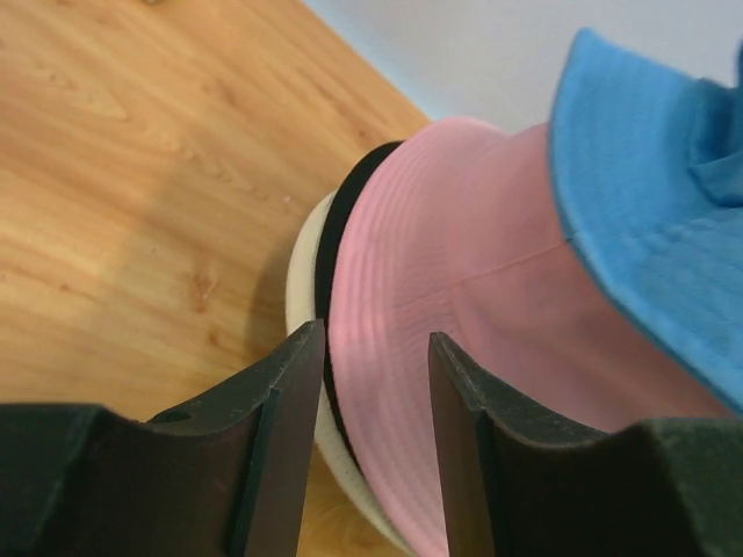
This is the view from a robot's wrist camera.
Would a person facing the camera see the blue hat seen at column 646, row 136 to the right of the pink hat seen at column 455, row 248? Answer: no
If one arm comes in from the left edge of the photo and another from the right, which arm is farther from the blue hat seen at column 646, row 136, left or right? Answer: left
Calling sorted(objects, key=lambda o: o.y) on pixel coordinates with y pointing down, which is last, the blue hat seen at column 646, row 136 or the pink hat seen at column 455, row 248? Answer: the pink hat
